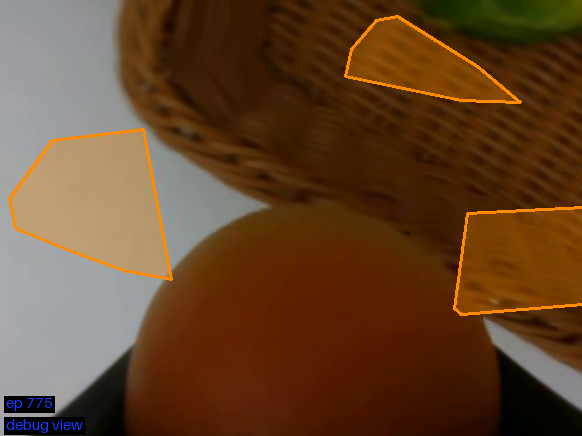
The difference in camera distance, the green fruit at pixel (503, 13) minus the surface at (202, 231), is -0.064 meters.
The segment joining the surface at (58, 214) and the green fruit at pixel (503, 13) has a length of 0.173 meters.
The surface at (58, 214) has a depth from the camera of 0.221 meters.
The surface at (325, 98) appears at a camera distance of 0.206 meters.
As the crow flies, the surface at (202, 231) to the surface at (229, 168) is 0.081 meters.
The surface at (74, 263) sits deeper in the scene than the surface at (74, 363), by 0.121 meters.
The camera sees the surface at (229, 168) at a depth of 0.152 meters.
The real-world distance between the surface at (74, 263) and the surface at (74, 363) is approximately 0.130 meters.
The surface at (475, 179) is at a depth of 0.213 meters.
